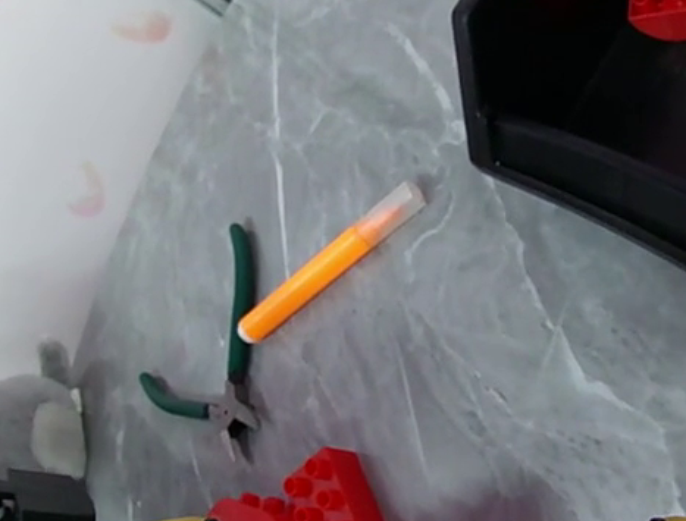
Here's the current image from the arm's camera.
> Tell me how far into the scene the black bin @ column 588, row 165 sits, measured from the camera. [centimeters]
19.0 centimeters
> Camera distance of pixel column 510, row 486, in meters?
0.215 meters
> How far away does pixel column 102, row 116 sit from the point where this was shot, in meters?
0.635 meters
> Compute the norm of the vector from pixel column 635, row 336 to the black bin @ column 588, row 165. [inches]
2.5 inches
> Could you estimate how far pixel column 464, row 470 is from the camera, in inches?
9.1 inches
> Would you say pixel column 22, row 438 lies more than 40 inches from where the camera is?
no
